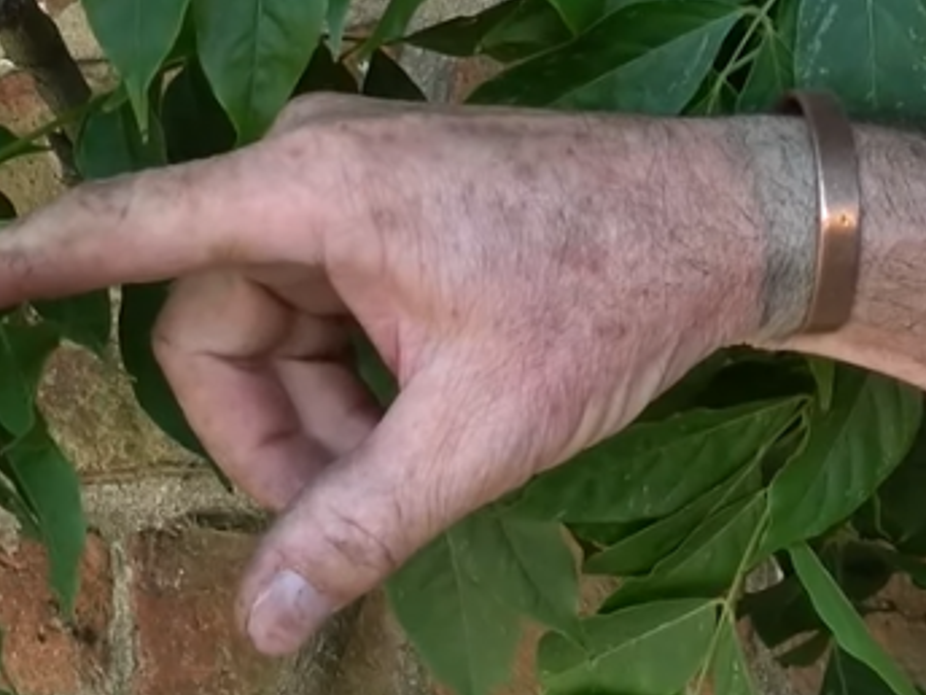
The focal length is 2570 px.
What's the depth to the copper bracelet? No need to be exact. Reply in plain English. Roughly 625 mm.
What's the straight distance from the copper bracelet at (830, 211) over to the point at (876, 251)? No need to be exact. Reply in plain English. It comes to 24 mm.
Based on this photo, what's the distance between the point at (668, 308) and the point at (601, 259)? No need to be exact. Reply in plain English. Close to 26 mm.
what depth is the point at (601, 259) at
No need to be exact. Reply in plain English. Its depth is about 624 mm.
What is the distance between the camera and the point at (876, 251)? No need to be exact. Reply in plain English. Depth: 642 mm.
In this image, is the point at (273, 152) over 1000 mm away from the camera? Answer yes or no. No
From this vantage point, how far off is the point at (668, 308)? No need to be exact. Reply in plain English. That's 638 mm.
